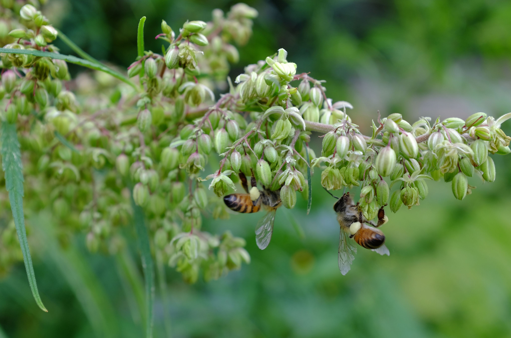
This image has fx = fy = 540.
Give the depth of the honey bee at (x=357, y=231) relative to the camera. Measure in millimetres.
98 mm
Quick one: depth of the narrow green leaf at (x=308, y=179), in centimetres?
9.0 cm
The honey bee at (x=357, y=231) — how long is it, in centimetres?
1.5 cm
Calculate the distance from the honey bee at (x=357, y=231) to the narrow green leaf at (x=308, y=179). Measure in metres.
0.016 m
